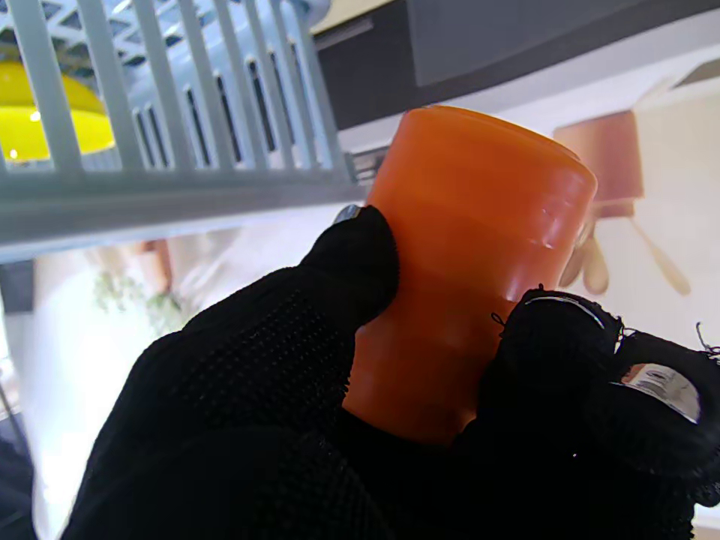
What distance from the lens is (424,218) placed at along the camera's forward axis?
0.351 ft

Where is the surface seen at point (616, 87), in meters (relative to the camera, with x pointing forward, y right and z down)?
(0.339, 0.220, -0.156)

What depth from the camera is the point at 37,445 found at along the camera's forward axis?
1007mm

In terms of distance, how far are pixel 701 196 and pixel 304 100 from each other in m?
0.32

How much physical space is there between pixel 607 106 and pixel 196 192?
350 mm

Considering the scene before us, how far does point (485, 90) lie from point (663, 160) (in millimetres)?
179

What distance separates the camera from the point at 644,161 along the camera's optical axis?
0.34 metres

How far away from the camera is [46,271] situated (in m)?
0.91

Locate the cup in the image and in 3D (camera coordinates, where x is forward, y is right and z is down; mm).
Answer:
[473,248], at (104, 29, -5)

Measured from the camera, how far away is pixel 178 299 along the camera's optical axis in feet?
2.55

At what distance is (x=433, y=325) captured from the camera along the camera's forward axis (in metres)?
0.11

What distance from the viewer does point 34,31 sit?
0.14 meters

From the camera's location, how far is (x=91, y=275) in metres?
0.85

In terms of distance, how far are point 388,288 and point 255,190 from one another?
117mm

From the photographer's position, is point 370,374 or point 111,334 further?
point 111,334

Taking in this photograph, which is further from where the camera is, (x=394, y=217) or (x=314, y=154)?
(x=314, y=154)

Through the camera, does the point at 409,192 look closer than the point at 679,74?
Yes

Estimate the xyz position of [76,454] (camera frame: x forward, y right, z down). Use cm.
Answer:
(95.7, -64.3, 41.9)
